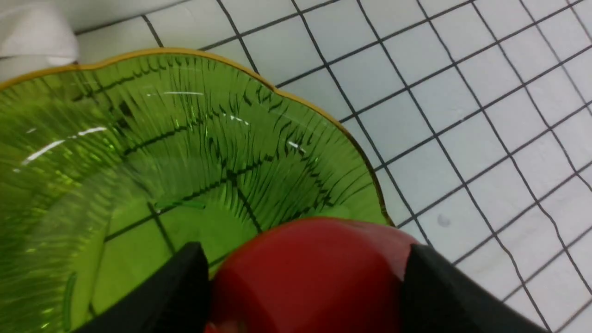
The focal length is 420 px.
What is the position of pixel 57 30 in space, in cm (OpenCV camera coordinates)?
(-13.0, -7.6, 22.6)

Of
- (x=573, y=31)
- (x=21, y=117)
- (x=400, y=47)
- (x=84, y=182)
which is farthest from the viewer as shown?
(x=573, y=31)

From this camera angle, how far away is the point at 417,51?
12.68 inches

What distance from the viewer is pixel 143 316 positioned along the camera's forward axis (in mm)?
79

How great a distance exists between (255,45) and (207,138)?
8.2cm

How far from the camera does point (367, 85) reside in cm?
30.2

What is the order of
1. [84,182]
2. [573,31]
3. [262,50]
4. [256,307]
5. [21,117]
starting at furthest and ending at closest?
[573,31]
[262,50]
[84,182]
[21,117]
[256,307]

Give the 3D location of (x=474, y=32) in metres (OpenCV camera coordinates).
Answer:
(0.144, -0.114, 0.343)

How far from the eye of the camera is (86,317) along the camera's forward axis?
21.2 cm

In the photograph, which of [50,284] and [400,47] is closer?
[50,284]

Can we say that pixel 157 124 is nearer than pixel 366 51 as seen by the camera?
Yes

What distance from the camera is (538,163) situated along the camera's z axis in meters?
0.329

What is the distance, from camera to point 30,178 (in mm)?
204

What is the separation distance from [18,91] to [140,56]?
0.056 meters

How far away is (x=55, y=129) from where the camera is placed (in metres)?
0.205

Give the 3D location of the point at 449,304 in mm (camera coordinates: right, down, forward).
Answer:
(31, 27, 86)

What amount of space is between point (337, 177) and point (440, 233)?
95mm

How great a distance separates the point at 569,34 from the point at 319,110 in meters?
0.283

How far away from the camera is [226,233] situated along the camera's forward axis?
24.0cm

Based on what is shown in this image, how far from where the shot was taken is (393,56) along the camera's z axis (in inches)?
12.38

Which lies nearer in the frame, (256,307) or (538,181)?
(256,307)

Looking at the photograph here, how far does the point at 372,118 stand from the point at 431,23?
0.337ft

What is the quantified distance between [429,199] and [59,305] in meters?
0.232
